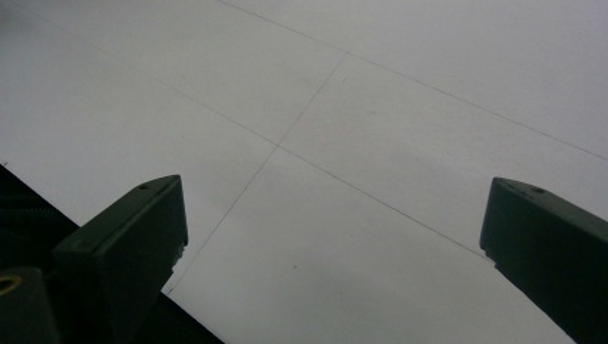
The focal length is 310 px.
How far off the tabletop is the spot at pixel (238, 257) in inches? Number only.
0.0
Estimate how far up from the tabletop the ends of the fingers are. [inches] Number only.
2.9
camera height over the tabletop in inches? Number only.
7.1
